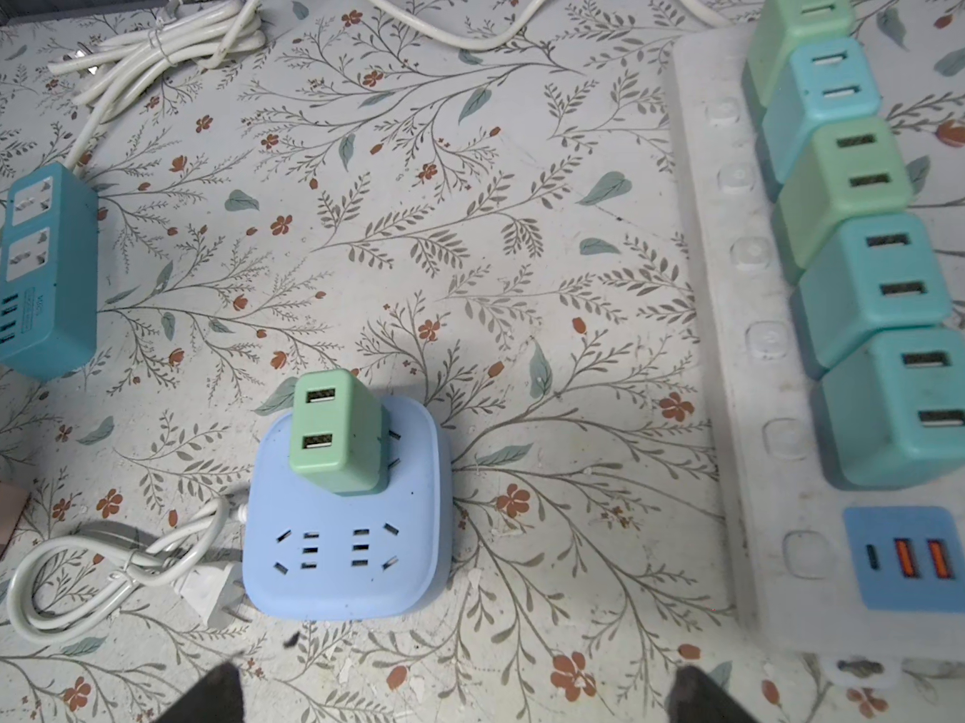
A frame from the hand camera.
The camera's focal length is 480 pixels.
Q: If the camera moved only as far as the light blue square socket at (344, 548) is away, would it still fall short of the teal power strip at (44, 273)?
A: Yes.
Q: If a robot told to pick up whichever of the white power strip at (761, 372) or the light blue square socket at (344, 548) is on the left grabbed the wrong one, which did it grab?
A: The white power strip.
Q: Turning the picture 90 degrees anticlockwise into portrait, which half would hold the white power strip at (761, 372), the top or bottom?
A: Top.
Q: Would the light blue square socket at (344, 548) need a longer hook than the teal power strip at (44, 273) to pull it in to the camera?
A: No.
